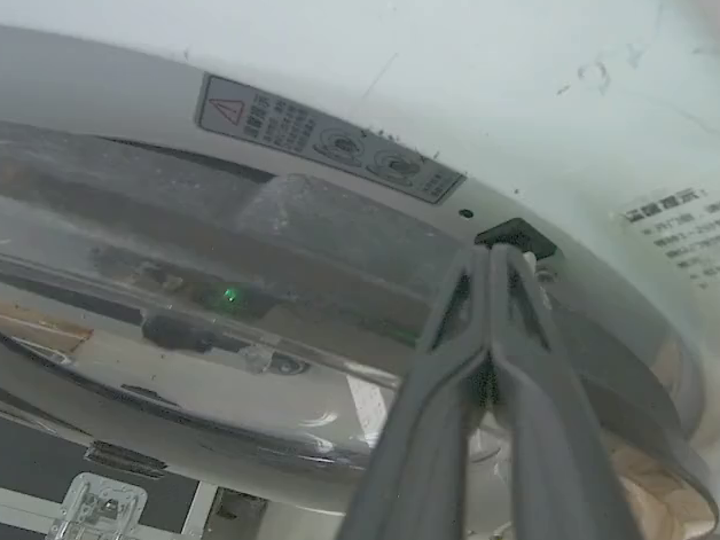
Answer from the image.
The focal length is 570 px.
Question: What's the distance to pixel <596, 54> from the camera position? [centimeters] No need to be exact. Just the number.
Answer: 10

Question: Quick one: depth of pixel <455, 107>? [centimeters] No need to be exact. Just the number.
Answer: 12

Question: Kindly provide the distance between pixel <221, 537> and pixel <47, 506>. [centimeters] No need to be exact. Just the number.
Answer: 42

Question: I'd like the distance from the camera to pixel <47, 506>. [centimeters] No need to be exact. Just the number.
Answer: 96

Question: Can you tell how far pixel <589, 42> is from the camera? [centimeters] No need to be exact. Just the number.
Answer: 10

